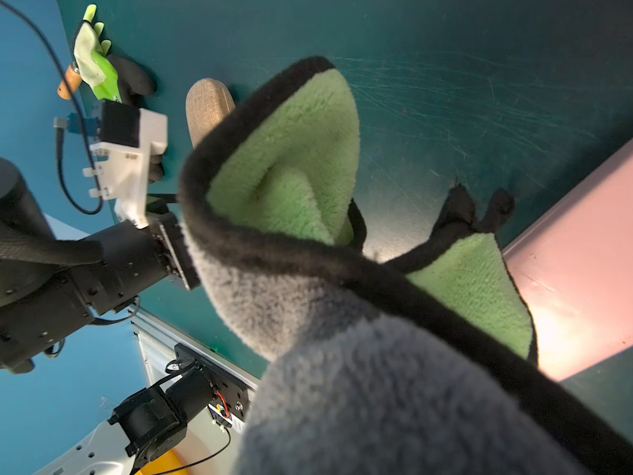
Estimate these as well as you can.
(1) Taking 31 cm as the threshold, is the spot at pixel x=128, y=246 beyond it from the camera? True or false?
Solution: false
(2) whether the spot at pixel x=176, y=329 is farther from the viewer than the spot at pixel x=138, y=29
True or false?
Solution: true
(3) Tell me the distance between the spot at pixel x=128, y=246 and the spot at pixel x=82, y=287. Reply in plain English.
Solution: Around 3.9 cm.
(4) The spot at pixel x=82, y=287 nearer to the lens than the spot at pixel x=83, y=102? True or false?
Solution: true
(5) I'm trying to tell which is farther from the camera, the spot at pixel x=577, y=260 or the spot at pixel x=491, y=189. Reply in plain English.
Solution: The farther one is the spot at pixel x=491, y=189.
